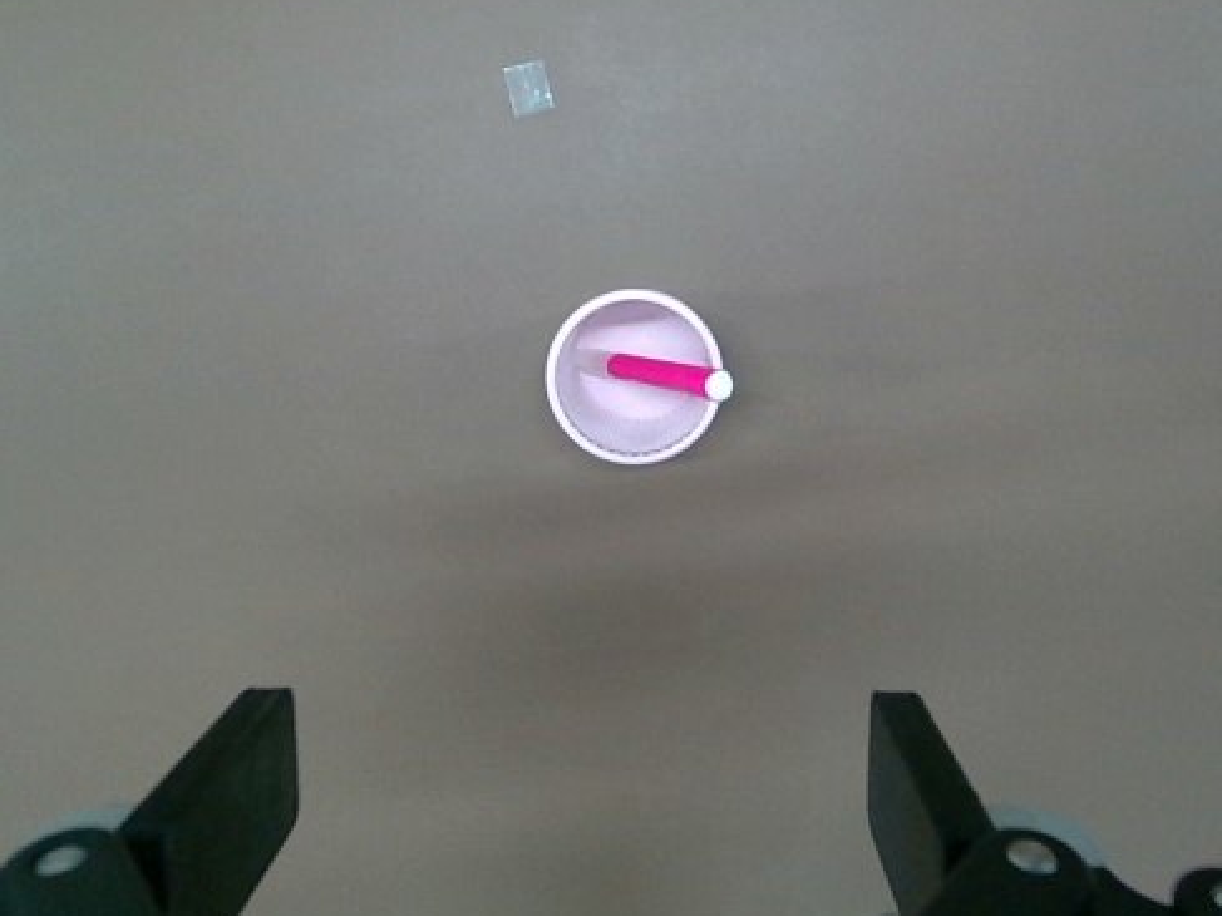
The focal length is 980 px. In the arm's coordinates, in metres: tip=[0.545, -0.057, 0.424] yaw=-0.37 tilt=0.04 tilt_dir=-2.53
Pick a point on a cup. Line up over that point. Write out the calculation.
Cup: pixel (623, 430)
Where the gripper would land: (644, 371)
Gap right in the image: about -0.013 m
Gap up in the image: about -0.036 m
Image right, in the arm's axes = (cos(yaw), sin(yaw)) = (cos(-0.37), sin(-0.37)) = (0.932, -0.362)
Image up, in the arm's axes = (-sin(yaw), cos(yaw)) = (0.362, 0.932)
Move = gap right * image right + gap up * image up = -0.013 * (0.932, -0.362) + (-0.036) * (0.362, 0.932) = (-0.025, -0.029) m
New position = tip + move = (0.545, -0.057) + (-0.025, -0.029) = (0.520, -0.086) m
Length of the move = sqrt((-0.025)^2 + (-0.029)^2) = 0.038 m
Already lined up (within 0.02 m)? 0.038 >= 0.02, so no
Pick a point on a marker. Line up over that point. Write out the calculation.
Marker: pixel (661, 372)
Where the gripper would land: (644, 371)
Gap right in the image: about 0.009 m
Gap up in the image: about 0.000 m
Image right, in the arm's axes = (cos(yaw), sin(yaw)) = (cos(-0.37), sin(-0.37)) = (0.932, -0.362)
Image up, in the arm's axes = (-sin(yaw), cos(yaw)) = (0.362, 0.932)
Move = gap right * image right + gap up * image up = 0.009 * (0.932, -0.362) + 0.000 * (0.362, 0.932) = (0.008, -0.003) m
New position = tip + move = (0.545, -0.057) + (0.008, -0.003) = (0.553, -0.060) m
Length of the move = sqrt(0.008^2 + (-0.003)^2) = 0.009 m
Already lined up (within 0.02 m)? 0.009 < 0.02, so yes
